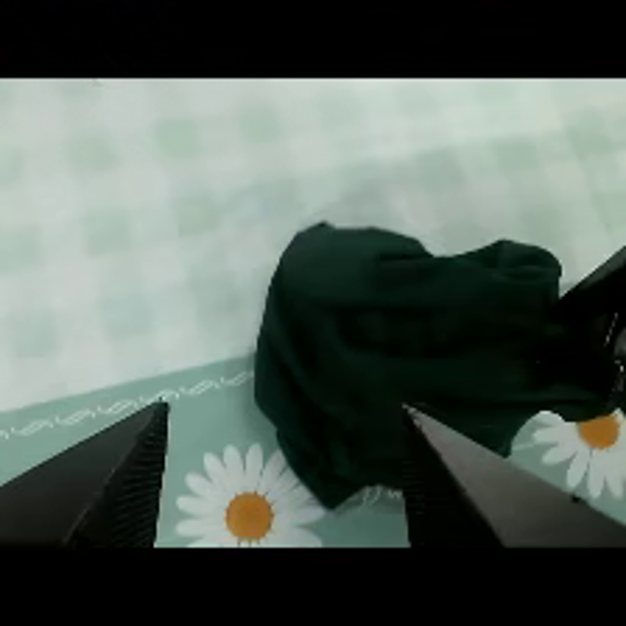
From the look of it, the spot at pixel (76, 278) is 577 mm from the camera.
The vector from the spot at pixel (387, 185) to the spot at pixel (76, 278) has a length of 291 mm.
The real-world distance between the spot at pixel (512, 171) and the spot at pixel (149, 269) is approximately 353 mm.
The distance between the lens and the spot at pixel (512, 171) is 641 mm.
The camera is separated from the spot at pixel (605, 160) by 653 mm.
Straight-line distance, the spot at pixel (605, 160) to the spot at pixel (90, 306): 504 mm.
